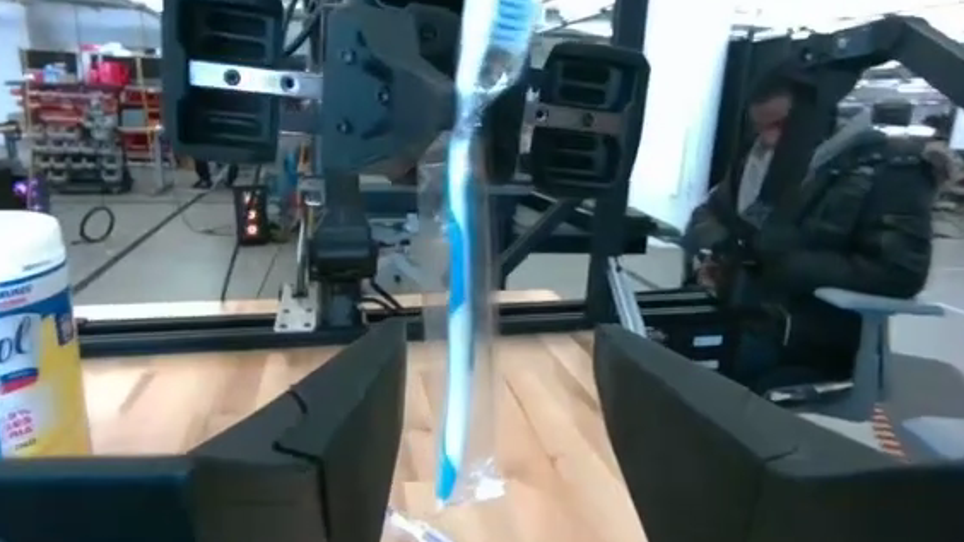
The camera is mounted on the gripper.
remaining stroke from the jaw tips to the wrapped blue toothbrush at (464, 260): 5 cm
